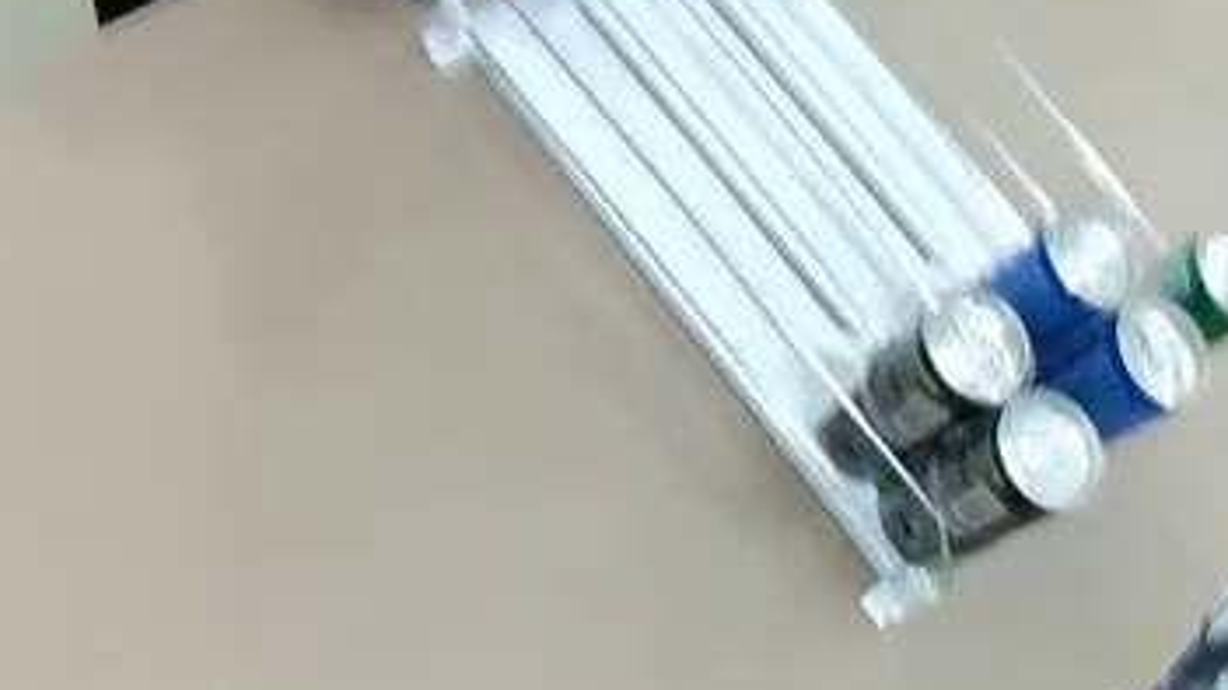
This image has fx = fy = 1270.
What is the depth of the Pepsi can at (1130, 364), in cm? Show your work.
True size ≈ 4.6 cm
Endpoints: (1100, 330), (1170, 409)
Size in the image = √((1170 - 1100)² + (409 - 330)²) = 106 px
Depth = focal length × true size / size in the image = 1270 × 4.6 / 106 = 55.1 cm
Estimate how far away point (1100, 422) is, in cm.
55.0
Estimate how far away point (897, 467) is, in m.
0.548
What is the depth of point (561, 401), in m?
0.587
